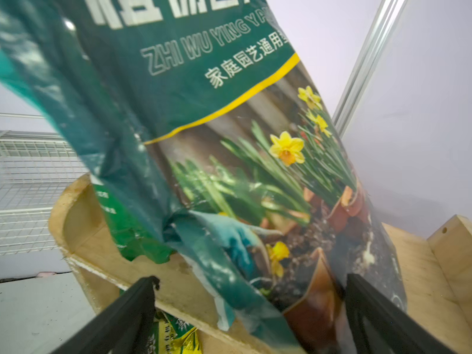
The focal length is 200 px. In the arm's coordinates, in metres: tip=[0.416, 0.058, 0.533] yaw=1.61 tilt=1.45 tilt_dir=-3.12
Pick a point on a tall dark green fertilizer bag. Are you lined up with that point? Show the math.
Tall dark green fertilizer bag: at (175, 90)
Where the gripper would land, going straight down: (248, 285)
Error right in the image ≈ -0.048 m
Error up in the image ≈ 0.052 m
Image right, in the arm's axes = (cos(yaw), sin(yaw)) = (cos(1.61), sin(1.61)) = (-0.039, 0.999)
Image up, in the arm's axes = (-sin(yaw), cos(yaw)) = (-0.999, -0.039)
Move = error right × image right + error up × image up = -0.048 × (-0.039, 0.999) + 0.052 × (-0.999, -0.039) = (-0.050, -0.050) m
Target = tip + move = (0.416, 0.058) + (-0.050, -0.050) = (0.366, 0.008) m
Distance to move = √((-0.050)² + (-0.050)²) = 0.071 m
Lined up (within 0.02 m)? 0.071 ≥ 0.02, so no
